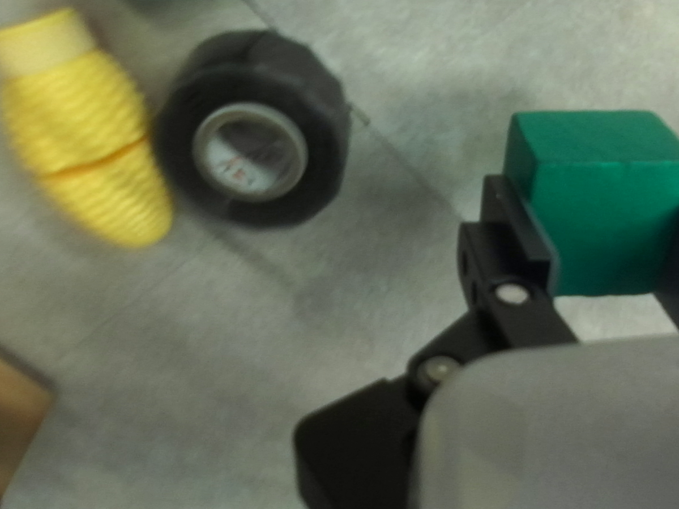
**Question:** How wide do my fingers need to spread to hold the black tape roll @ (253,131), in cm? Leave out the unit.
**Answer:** 5.1

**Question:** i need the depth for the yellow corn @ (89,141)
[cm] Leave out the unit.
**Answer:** 16.8

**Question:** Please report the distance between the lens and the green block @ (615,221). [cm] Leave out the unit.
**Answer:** 14.4

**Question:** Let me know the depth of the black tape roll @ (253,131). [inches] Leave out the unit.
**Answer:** 6.6

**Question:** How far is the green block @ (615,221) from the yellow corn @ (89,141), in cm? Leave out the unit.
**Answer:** 13.9

